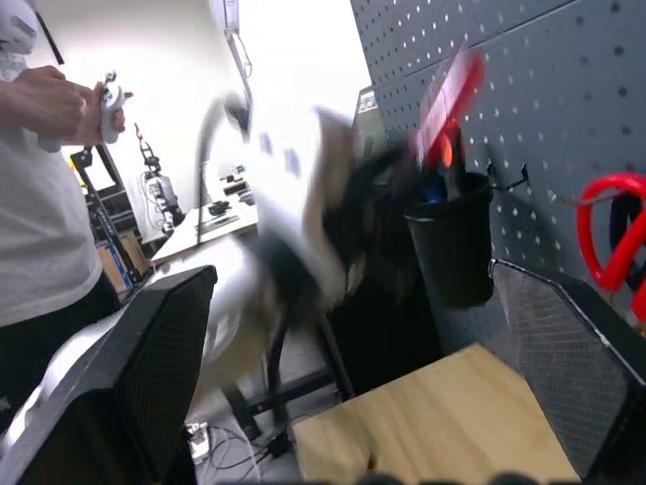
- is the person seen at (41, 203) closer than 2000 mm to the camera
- Yes
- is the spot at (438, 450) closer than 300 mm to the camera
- No
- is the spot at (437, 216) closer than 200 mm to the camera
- No
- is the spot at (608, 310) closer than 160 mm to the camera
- Yes
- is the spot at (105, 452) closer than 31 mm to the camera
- No
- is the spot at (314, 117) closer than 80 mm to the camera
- No
